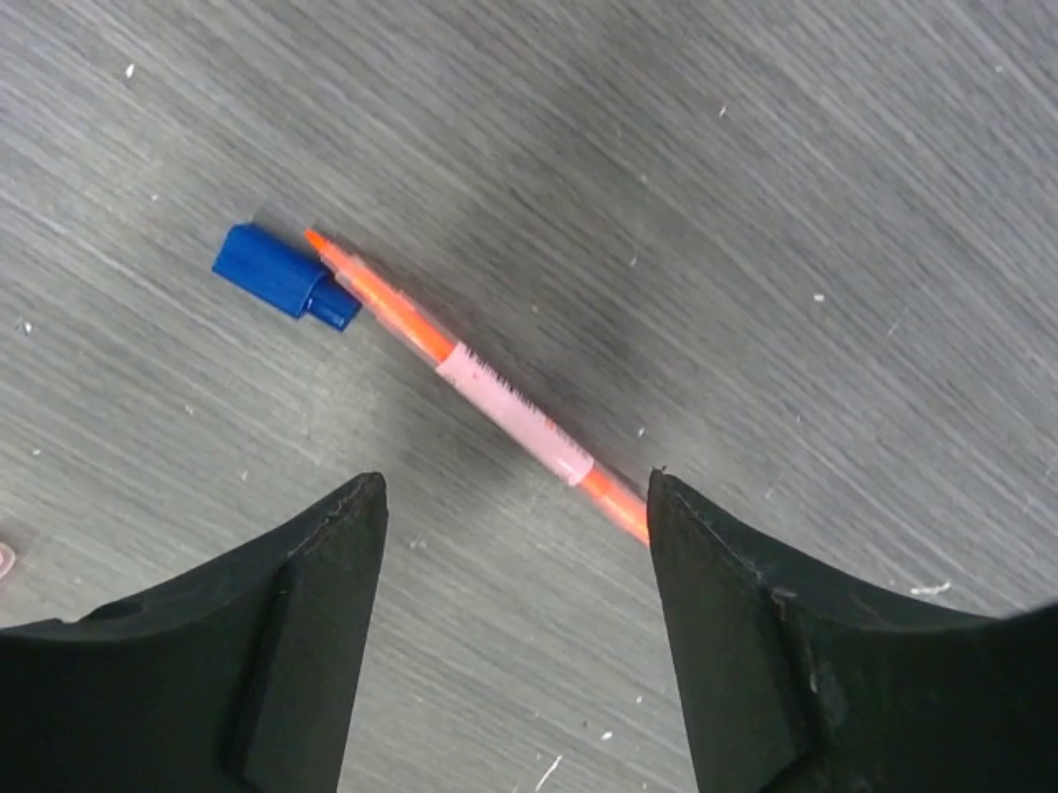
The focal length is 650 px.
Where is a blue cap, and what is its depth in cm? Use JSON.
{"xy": [288, 280], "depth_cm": 15.2}
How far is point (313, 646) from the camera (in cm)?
9.7
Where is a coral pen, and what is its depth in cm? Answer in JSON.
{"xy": [405, 321], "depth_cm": 16.0}
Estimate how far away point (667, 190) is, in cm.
15.9
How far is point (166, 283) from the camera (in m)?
0.163
